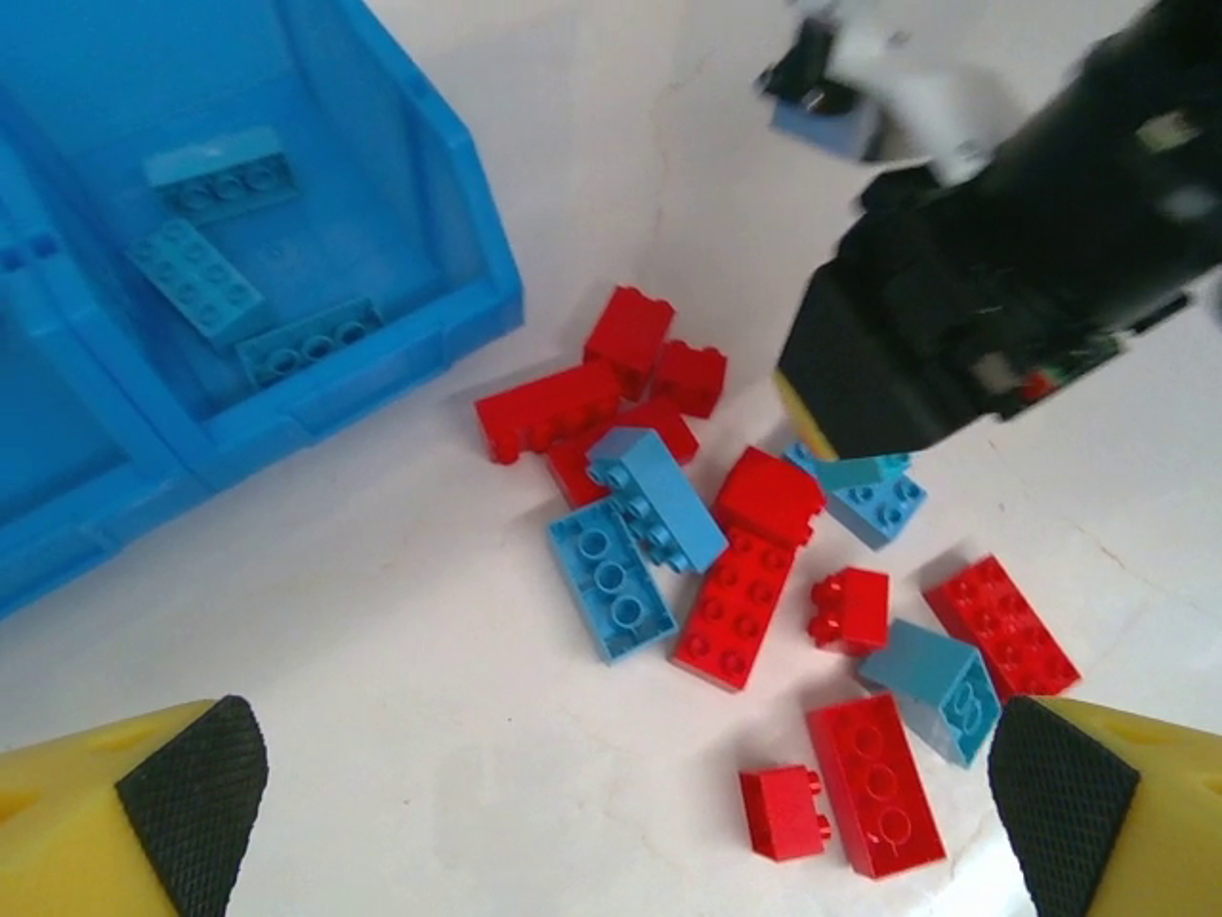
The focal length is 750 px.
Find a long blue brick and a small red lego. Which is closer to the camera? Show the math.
Long blue brick: at (625, 612), depth ≈ 32.0 cm
Small red lego: at (787, 826), depth ≈ 27.9 cm
Compare the depths: 27.9 < 32.0
Closer: small red lego
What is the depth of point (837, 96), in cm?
21.4
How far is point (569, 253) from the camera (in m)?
0.40
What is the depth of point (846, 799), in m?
0.29
